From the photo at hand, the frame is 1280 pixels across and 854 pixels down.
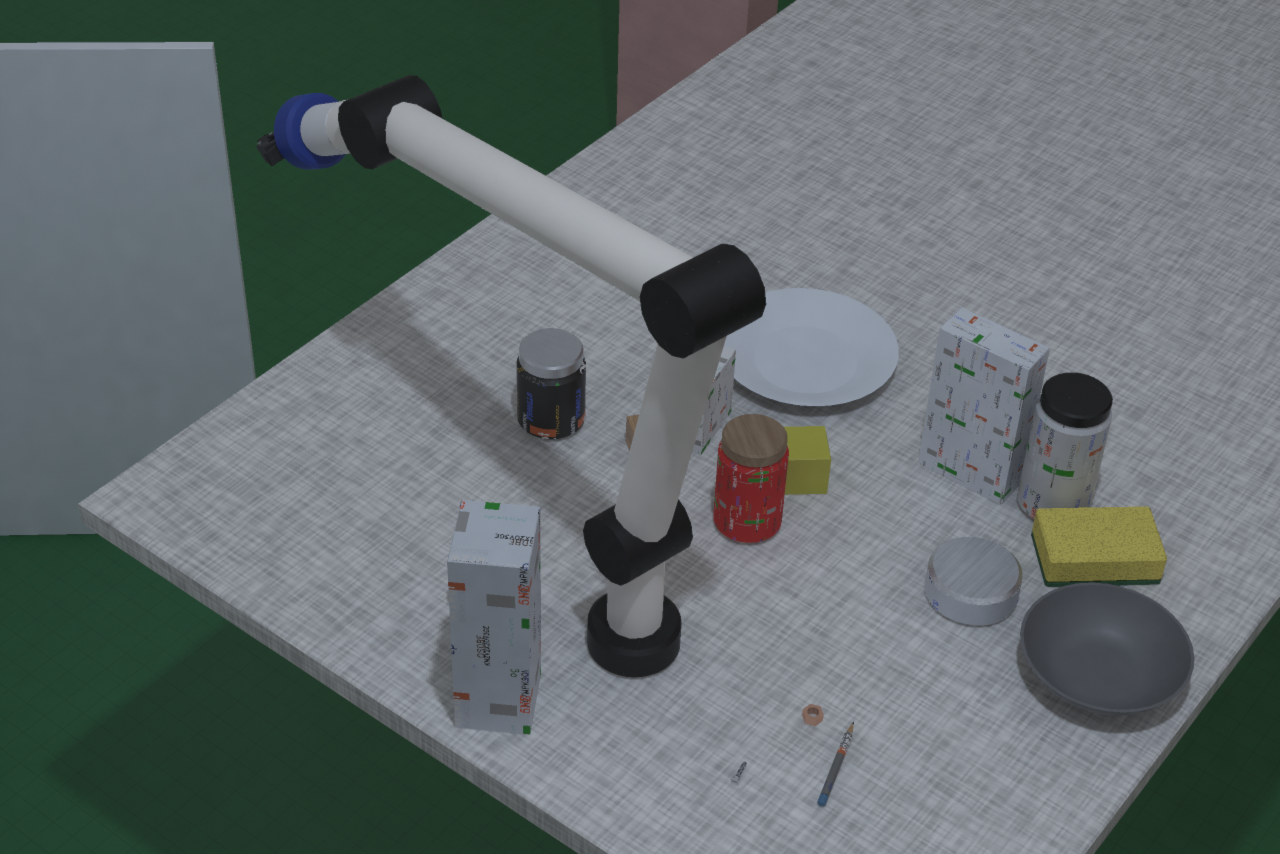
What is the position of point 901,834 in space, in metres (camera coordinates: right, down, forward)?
(0.213, 0.332, 1.702)

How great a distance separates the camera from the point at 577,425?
2.037 metres

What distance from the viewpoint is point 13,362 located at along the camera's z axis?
8.836 feet

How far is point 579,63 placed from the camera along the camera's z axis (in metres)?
3.838

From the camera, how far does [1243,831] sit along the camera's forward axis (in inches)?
101.90

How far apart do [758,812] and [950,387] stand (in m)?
0.465

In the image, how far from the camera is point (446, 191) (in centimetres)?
353.2

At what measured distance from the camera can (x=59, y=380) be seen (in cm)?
271.8

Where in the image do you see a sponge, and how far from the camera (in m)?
(1098, 546), 1.904 m

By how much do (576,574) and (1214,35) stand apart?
1.236m

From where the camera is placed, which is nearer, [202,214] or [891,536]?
[891,536]

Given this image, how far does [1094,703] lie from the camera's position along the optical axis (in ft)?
5.922

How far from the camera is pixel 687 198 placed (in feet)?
7.683

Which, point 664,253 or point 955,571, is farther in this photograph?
point 955,571

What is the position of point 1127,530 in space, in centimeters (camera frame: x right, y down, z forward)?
(44.8, 9.5, 192.0)

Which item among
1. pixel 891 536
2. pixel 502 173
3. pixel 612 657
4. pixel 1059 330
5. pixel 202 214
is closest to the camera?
pixel 502 173

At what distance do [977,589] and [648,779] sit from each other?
1.152 feet

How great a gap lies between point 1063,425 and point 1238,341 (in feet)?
1.282
